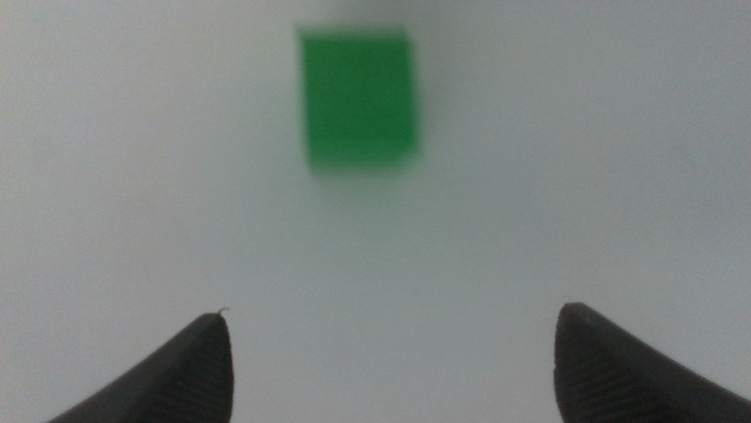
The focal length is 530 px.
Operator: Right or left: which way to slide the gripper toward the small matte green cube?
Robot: left
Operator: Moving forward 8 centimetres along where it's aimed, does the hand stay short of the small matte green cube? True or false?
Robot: true
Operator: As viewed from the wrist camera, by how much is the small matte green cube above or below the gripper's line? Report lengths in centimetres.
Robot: 4.5 up
